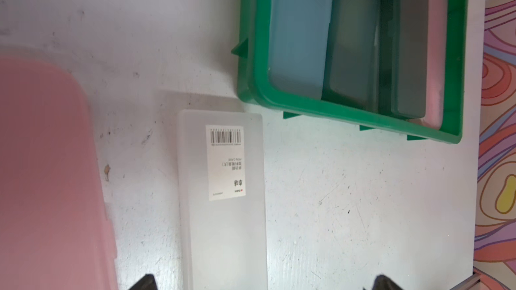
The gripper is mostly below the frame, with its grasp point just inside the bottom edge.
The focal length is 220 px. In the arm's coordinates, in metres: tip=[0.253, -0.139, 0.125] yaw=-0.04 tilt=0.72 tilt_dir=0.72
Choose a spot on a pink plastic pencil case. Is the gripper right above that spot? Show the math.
Pink plastic pencil case: pixel (32, 250)
Going straight down, the gripper lands at: (201, 233)
Error right in the image ≈ -0.096 m
Error up in the image ≈ 0.003 m
Image right, in the arm's axes = (cos(yaw), sin(yaw)) = (cos(-0.04), sin(-0.04)) = (0.999, -0.040)
Image up, in the arm's axes = (-sin(yaw), cos(yaw)) = (0.040, 0.999)
Move = error right × image right + error up × image up = -0.096 × (0.999, -0.040) + 0.003 × (0.040, 0.999) = (-0.096, 0.007) m
Goal = tip + move = (0.253, -0.139) + (-0.096, 0.007) = (0.157, -0.132) m
Distance to move = √((-0.096)² + 0.007²) = 0.096 m
Lined up (within 0.02 m)? 0.096 ≥ 0.02, so no
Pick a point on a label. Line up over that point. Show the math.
Label: pixel (225, 137)
Going straight down, the gripper lands at: (201, 233)
Error right in the image ≈ 0.018 m
Error up in the image ≈ 0.069 m
Image right, in the arm's axes = (cos(yaw), sin(yaw)) = (cos(-0.04), sin(-0.04)) = (0.999, -0.040)
Image up, in the arm's axes = (-sin(yaw), cos(yaw)) = (0.040, 0.999)
Move = error right × image right + error up × image up = 0.018 × (0.999, -0.040) + 0.069 × (0.040, 0.999) = (0.021, 0.068) m
Goal = tip + move = (0.253, -0.139) + (0.021, 0.068) = (0.274, -0.071) m
Distance to move = √(0.021² + 0.068²) = 0.071 m
Lined up already (within 0.02 m)? 0.071 ≥ 0.02, so no
